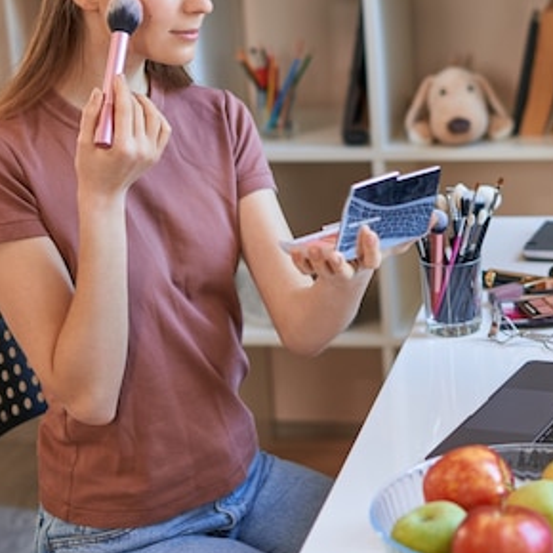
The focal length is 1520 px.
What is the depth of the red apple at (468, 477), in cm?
131.3
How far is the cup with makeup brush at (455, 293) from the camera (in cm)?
190.9
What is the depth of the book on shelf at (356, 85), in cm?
310.2
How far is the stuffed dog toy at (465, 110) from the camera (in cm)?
309.6
